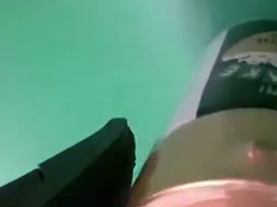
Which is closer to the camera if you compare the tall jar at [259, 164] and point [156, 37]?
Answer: tall jar at [259, 164]
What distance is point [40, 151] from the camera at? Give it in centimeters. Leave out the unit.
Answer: 25.0
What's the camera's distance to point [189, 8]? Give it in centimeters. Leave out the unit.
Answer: 17.6
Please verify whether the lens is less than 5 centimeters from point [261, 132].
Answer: no
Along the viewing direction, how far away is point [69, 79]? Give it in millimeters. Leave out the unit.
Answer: 215
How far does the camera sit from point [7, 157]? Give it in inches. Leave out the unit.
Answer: 10.2
